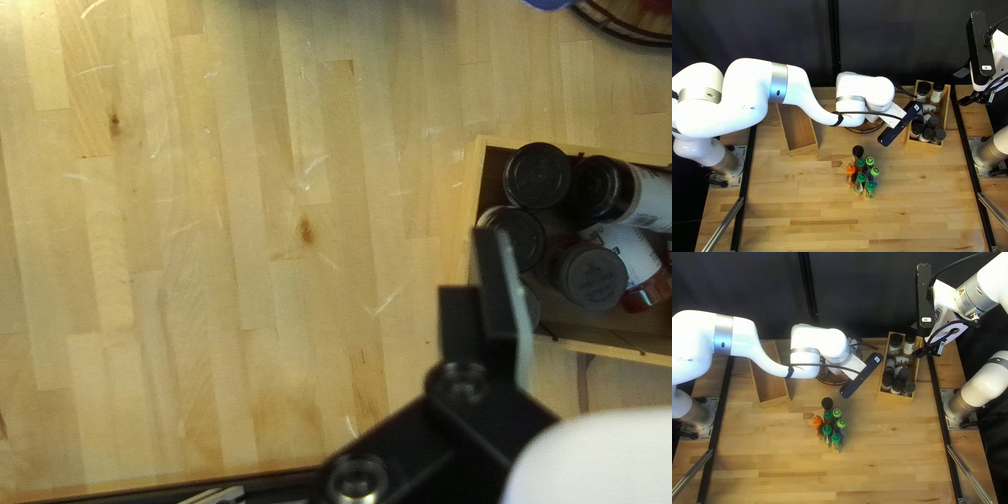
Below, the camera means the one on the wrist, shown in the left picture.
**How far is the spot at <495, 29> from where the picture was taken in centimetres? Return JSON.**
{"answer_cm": 55.5}

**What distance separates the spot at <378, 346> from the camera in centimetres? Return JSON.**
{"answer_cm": 58.4}

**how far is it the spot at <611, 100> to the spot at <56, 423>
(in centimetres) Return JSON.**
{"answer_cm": 52.9}

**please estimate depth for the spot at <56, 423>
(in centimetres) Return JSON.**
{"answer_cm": 60.8}

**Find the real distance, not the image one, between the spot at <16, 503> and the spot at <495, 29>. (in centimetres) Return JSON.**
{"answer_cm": 55.5}

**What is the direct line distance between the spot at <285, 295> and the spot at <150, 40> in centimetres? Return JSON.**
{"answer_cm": 23.0}

